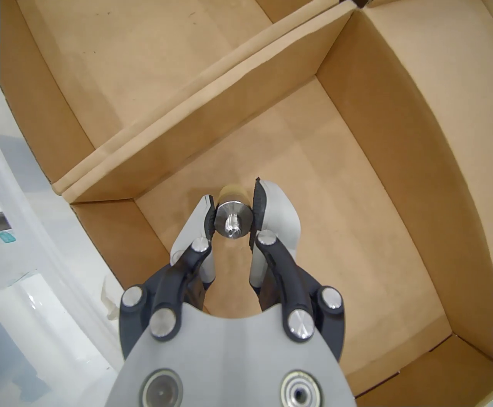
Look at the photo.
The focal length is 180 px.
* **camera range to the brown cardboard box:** 0.134 meters
